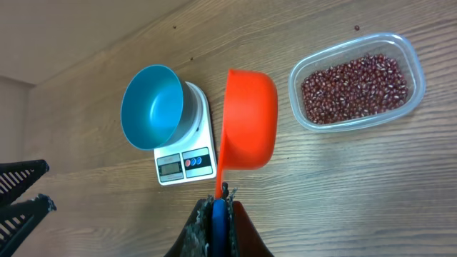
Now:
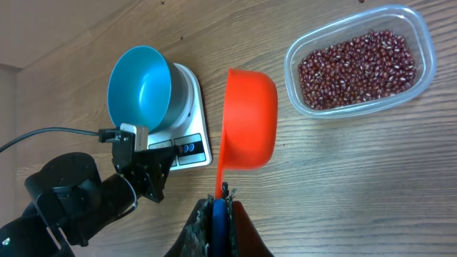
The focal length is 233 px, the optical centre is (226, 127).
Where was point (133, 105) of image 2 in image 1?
[145, 120]
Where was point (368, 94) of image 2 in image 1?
[365, 110]
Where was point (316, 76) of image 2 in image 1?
[318, 93]
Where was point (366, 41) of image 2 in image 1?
[362, 63]
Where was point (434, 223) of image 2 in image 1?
[434, 233]
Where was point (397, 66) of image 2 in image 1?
[391, 86]
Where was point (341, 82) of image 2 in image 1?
[341, 99]
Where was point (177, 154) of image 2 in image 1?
[184, 167]
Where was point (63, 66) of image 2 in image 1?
[76, 83]
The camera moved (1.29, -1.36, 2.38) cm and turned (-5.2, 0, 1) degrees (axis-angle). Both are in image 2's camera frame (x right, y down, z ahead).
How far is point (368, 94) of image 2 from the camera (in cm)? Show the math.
In image 1: (365, 110)
Lens distortion: small
With the camera's turn undone = (365, 110) rotated by (5.2, 0, -1) degrees = (366, 86)
Disparity in y = 86 - 94 = -8 px, too small to triangulate
Depth ≈ 29.2 cm
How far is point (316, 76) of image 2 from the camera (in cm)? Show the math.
In image 1: (318, 93)
Lens distortion: small
With the camera's turn undone = (318, 93) rotated by (5.2, 0, -1) degrees = (319, 69)
Disparity in y = 69 - 76 = -7 px, too small to triangulate
Depth ≈ 32.8 cm
